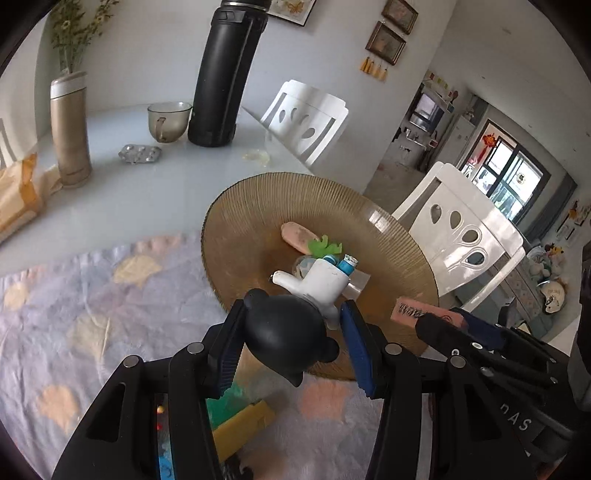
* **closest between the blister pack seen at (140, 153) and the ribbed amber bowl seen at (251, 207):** ribbed amber bowl
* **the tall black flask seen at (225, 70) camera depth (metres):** 0.314
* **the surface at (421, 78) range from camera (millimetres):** 1003
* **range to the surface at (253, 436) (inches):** 5.4
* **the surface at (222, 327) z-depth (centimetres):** 8.7
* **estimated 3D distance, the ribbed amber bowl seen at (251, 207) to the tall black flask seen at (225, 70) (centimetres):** 29.4
